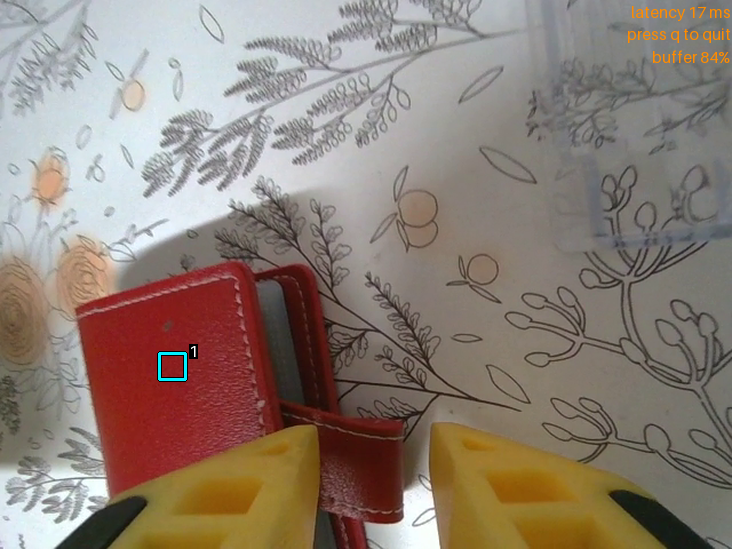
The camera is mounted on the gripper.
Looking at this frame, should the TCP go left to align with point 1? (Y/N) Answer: Y
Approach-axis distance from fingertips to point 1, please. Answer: The approach depth from the fingertips to point 1 is about 0.021 m.
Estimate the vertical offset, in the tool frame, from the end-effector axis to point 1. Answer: In tool coordinates, the vertical delta from the gripper's pointing axis to point 1 is 0.004 m up.
